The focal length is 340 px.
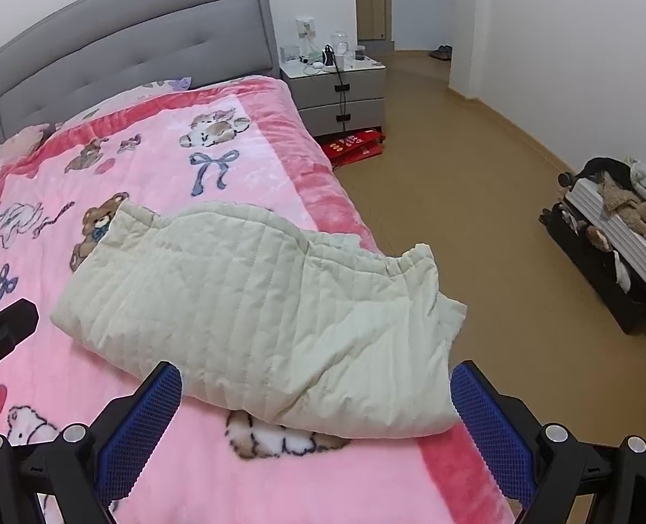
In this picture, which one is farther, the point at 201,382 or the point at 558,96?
the point at 558,96

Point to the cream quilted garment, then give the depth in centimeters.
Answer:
(262,310), 34.2 centimeters

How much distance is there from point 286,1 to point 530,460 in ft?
6.08

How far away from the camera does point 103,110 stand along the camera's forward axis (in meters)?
1.05

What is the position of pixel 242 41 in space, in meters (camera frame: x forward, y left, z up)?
(1.242, 0.353, 0.997)

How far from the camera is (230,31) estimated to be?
1.20 metres

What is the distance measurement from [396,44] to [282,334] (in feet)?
11.60

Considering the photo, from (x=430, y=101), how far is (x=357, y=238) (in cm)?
206.3

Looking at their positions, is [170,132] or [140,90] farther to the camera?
[140,90]

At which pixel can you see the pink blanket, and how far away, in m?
(262,500), 0.295 m

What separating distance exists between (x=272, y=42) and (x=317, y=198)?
43.97 inches

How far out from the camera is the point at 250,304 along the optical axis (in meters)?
0.34

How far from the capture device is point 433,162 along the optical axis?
5.101 feet

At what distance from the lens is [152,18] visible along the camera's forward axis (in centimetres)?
107.0

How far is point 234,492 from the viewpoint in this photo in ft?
0.99

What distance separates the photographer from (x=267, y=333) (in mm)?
334

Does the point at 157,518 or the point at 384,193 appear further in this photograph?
the point at 384,193

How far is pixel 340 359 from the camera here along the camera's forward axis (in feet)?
1.13

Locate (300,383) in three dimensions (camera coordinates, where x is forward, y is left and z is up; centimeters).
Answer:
(32.0, 2.2, -12.2)
